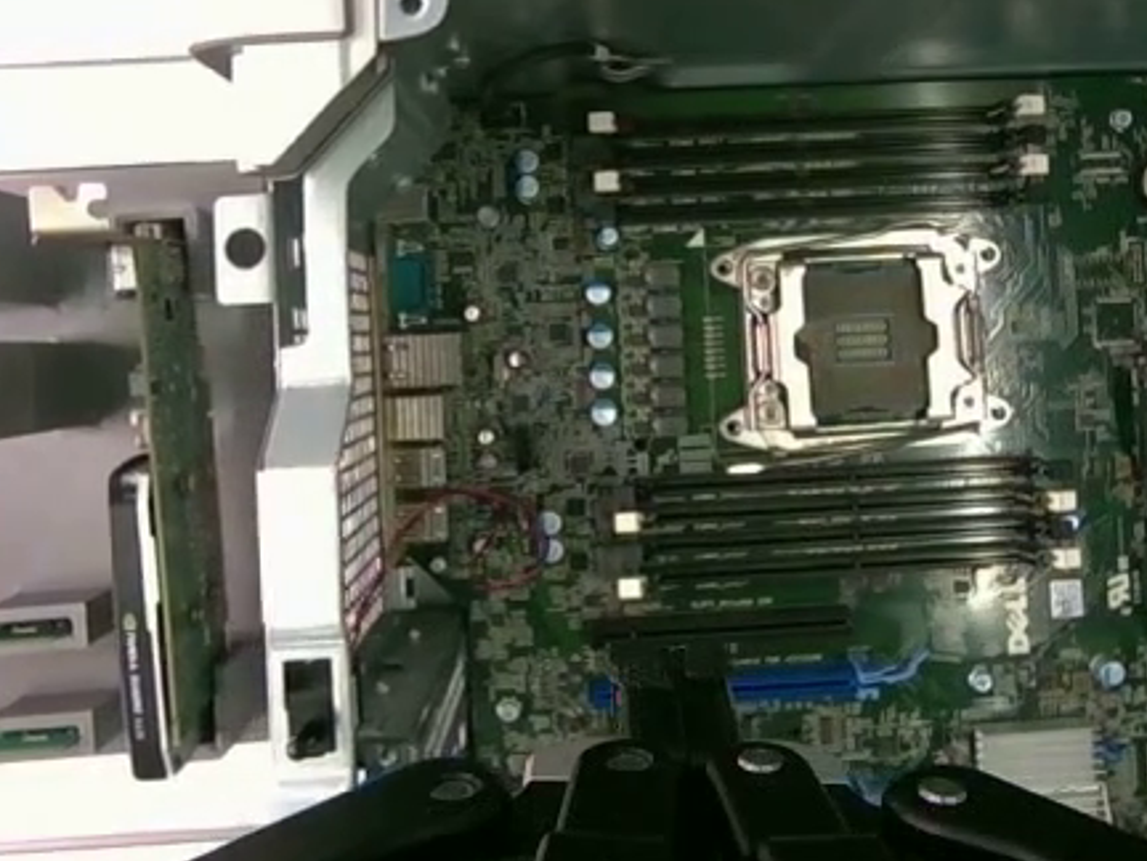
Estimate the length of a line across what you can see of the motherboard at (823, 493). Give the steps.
True size ≈ 23.2 cm
Edges: (814, 92), (830, 756)
Size in the image = sqrt((830 - 814)^2 + (756 - 92)^2) = 664 px
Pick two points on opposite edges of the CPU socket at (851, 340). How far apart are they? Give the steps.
True size ≈ 8.4 cm
Edges: (744, 348), (980, 332)
Size in the image = sqrt((980 - 744)^2 + (348 - 332)^2) = 237 px
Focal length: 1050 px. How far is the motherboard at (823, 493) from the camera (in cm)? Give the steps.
Depth = focal length * true size / size in the image = 1050 * 23.2 / 664 = 36.7 cm
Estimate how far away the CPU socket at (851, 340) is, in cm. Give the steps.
Depth = focal length * true size / size in the image = 1050 * 8.4 / 237 = 37.2 cm
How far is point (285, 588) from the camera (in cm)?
21.2
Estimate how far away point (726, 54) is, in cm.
32.6
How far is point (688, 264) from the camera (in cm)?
36.7
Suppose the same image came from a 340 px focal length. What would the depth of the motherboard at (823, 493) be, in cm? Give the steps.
Depth = focal length * true size / size in the image = 340 * 23.2 / 664 = 11.9 cm
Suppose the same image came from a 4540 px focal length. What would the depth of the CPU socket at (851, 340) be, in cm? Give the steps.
Depth = focal length * true size / size in the image = 4540 * 8.4 / 237 = 160.9 cm
